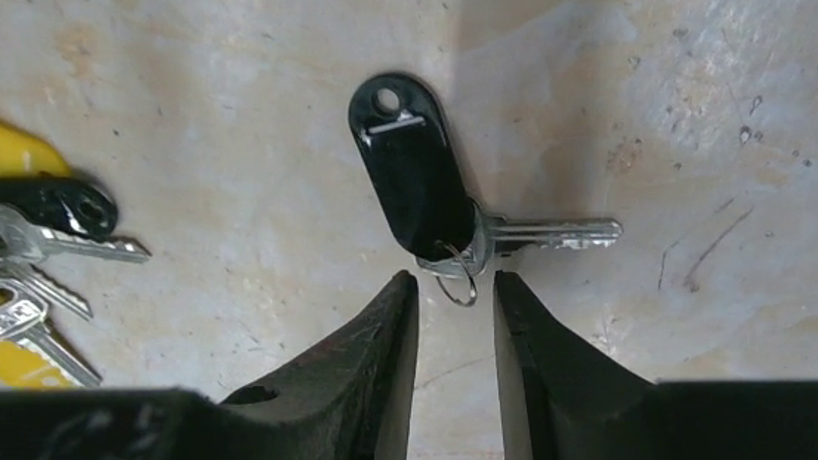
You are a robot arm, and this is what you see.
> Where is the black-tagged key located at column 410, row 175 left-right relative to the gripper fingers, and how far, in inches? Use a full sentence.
The side offset from the fingertips to the black-tagged key located at column 410, row 175 works out to 0.4 in left.
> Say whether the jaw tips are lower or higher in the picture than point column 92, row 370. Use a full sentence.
In the picture, the jaw tips appear higher than point column 92, row 370.
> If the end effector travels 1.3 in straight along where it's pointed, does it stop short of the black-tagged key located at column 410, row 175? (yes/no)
No
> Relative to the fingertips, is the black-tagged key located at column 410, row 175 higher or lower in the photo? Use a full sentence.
The black-tagged key located at column 410, row 175 is higher in the photo.
